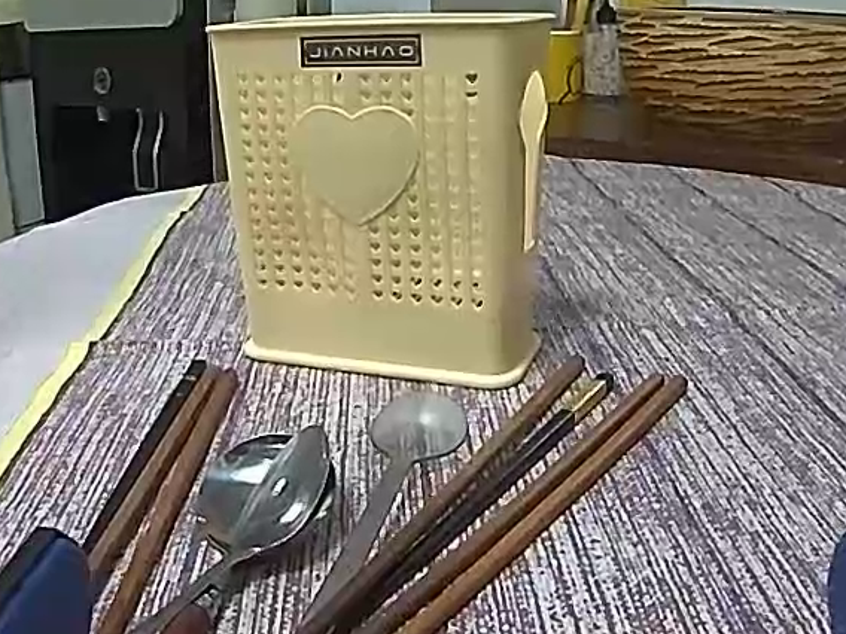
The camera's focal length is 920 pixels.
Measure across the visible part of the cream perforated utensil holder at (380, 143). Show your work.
True size ≈ 13.6 cm
Edge pixels: (230, 200), (536, 200)
Apparent size = 536 - 230 = 306 px
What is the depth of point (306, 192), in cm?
38.9
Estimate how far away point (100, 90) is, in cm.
107.8
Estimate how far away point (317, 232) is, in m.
0.394
